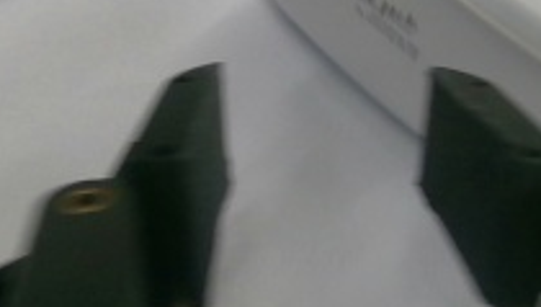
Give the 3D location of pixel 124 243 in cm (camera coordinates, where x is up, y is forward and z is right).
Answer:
(-1.1, 6.8, -1.7)

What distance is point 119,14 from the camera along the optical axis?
16.4 centimetres

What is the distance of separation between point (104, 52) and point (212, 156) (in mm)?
76

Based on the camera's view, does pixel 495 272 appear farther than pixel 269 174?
No

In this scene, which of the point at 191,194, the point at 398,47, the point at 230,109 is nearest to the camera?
the point at 191,194

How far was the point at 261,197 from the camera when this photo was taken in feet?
0.473

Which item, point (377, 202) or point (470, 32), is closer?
point (470, 32)

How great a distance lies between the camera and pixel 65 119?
0.147m

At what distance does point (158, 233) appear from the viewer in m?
0.083

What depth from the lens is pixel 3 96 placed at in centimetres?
14.8

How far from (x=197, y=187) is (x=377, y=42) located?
0.073 m

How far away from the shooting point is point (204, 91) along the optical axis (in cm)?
9.8

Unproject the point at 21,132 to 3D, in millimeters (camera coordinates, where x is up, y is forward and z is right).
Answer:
(5, 144, -63)

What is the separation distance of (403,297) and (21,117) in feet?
0.349

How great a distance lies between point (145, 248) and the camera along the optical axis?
82 millimetres

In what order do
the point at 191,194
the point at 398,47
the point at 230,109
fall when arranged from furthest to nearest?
the point at 230,109, the point at 398,47, the point at 191,194

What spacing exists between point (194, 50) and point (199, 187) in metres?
0.084

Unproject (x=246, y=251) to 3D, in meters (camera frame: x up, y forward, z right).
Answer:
(-0.024, 0.138, -0.006)

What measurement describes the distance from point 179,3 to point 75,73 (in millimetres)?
38

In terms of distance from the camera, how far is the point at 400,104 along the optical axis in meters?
0.149

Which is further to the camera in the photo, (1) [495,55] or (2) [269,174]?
(2) [269,174]

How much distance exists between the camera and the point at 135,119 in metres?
0.149

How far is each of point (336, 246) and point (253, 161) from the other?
31 mm
